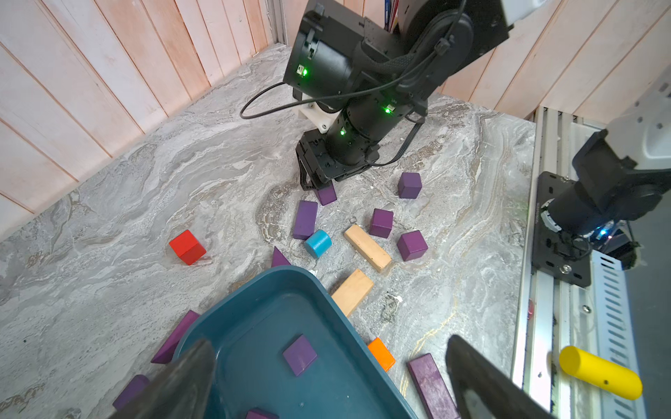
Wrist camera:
If the purple brick near (299, 354) were nudged slightly leftward in the image, would it get farther sideways from the purple cube near (413, 246)? Answer in JSON.
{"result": "yes"}
Would it be wrong to deny that the purple brick near (299, 354) is to the left of the purple cube near (413, 246), from the camera's perspective? Answer in JSON.
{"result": "yes"}
